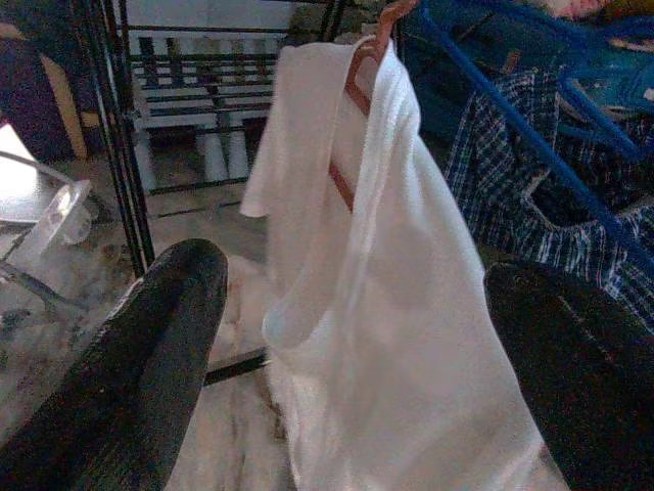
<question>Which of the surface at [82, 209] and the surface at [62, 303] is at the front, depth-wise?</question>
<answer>Measured from the camera, the closer of the surface at [82, 209] and the surface at [62, 303] is the surface at [62, 303].</answer>
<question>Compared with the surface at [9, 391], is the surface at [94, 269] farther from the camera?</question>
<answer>yes</answer>
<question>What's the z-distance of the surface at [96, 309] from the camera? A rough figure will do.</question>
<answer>The camera is separated from the surface at [96, 309] by 37 inches.</answer>
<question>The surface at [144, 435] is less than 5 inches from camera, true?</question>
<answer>yes</answer>
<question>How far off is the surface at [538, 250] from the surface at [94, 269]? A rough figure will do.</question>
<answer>A straight line from the surface at [94, 269] to the surface at [538, 250] would be 39 inches long.</answer>
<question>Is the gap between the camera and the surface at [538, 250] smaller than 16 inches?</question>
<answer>no</answer>
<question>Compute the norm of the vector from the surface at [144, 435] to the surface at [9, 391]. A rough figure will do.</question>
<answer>The segment joining the surface at [144, 435] and the surface at [9, 391] has a length of 38 inches.</answer>
